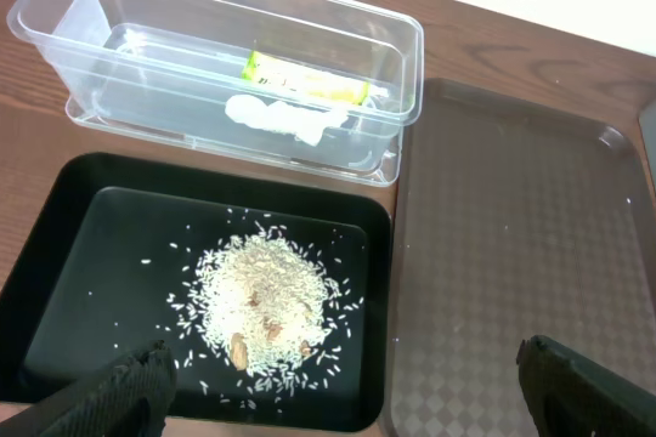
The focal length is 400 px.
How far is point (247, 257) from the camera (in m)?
0.337
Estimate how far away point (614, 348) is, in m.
0.375
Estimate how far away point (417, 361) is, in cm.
33.4
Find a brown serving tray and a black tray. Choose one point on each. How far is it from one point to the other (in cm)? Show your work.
Brown serving tray: pixel (529, 259), depth: about 40.0 cm
Black tray: pixel (124, 205), depth: about 34.3 cm
Gap in the image plane: about 38.3 cm
Depth gap = 40.0 - 34.3 = 5.7 cm
Total distance = sqrt(gap in the image plane^2 + depth gap^2) = sqrt(38.3^2 + 5.7^2) = 38.7 cm
